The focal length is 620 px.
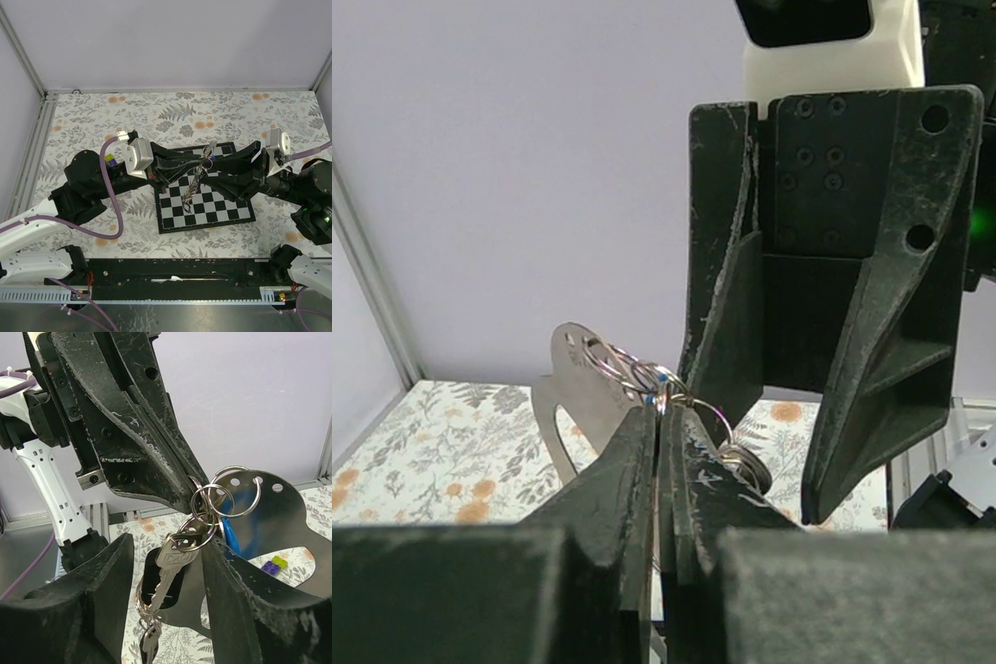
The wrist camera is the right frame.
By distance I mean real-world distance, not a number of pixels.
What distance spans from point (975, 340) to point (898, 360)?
656 millimetres

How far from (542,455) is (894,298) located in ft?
2.30

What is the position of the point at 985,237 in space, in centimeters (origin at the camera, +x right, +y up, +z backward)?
(14.6, 4.3, -27.9)

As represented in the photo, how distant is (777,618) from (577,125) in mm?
745

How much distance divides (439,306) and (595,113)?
15.51 inches

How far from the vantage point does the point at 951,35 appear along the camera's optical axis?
23.3cm

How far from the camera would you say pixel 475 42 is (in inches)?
27.48

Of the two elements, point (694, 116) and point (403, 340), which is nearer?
point (694, 116)

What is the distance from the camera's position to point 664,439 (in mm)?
118

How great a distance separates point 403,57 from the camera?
72.7 cm

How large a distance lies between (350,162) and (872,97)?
2.668 feet

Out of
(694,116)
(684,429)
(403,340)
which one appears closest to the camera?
(684,429)

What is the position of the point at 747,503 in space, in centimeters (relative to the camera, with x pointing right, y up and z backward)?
(1.2, -2.4, -8.6)

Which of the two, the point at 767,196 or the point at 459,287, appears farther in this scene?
the point at 459,287

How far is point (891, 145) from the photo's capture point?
18.0cm

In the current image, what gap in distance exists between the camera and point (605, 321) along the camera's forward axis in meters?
0.87

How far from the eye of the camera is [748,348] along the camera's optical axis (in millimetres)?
205

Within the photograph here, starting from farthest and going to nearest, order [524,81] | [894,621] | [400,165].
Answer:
[400,165]
[524,81]
[894,621]

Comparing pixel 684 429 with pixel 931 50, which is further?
pixel 931 50

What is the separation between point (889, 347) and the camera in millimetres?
176

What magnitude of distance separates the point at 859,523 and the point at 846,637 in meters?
0.68

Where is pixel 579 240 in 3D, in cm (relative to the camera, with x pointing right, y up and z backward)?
(-10.8, 11.8, -80.5)

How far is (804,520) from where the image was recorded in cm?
14.6
